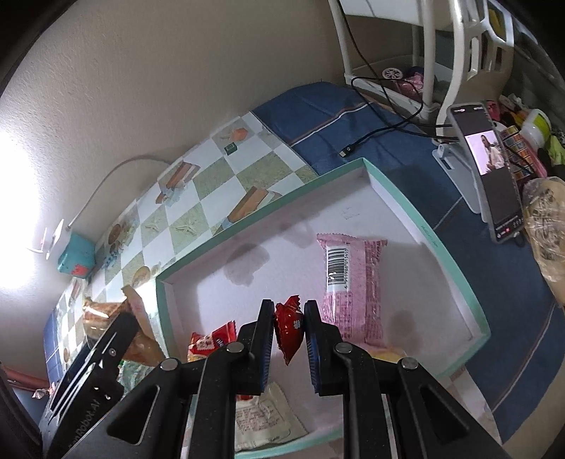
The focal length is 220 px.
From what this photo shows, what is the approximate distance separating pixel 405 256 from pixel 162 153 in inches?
17.65

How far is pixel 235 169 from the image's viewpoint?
1.024ft

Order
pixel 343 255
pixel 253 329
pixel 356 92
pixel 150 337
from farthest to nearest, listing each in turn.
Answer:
pixel 356 92 → pixel 343 255 → pixel 150 337 → pixel 253 329

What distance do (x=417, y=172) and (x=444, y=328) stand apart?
0.626ft

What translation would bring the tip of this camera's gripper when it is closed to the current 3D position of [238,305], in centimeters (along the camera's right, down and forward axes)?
(-5.3, 2.5, 9.7)

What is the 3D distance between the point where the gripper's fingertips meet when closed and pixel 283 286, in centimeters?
9.2

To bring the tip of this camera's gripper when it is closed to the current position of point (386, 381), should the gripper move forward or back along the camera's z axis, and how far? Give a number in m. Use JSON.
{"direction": "back", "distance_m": 0.069}

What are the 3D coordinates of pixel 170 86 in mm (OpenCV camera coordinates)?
(-207, -289, 263)

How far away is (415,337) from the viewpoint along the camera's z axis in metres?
0.165

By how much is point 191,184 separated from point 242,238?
0.168 meters

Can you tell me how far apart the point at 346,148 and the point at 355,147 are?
0.049ft

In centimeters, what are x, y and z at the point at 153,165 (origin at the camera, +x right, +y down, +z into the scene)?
(-27.2, -17.0, 36.1)

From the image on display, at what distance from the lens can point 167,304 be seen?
235mm

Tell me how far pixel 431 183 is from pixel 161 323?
0.368 m

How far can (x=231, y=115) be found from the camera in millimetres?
372

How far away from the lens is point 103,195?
0.328 m

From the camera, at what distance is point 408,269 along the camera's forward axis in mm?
192

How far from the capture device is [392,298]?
0.186 m

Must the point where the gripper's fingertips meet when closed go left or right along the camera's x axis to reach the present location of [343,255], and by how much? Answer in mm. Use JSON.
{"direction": "right", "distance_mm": 47}

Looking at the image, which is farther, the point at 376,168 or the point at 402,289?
the point at 376,168

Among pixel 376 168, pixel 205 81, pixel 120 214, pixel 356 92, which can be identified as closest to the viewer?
pixel 376 168

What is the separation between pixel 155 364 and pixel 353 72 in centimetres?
59.2

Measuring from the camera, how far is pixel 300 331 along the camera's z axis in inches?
3.95

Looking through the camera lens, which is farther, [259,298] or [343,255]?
[259,298]

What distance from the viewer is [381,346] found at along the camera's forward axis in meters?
0.155

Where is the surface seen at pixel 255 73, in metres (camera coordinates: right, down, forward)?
(-0.061, -0.347, 0.323)

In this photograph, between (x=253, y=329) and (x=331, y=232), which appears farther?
(x=331, y=232)
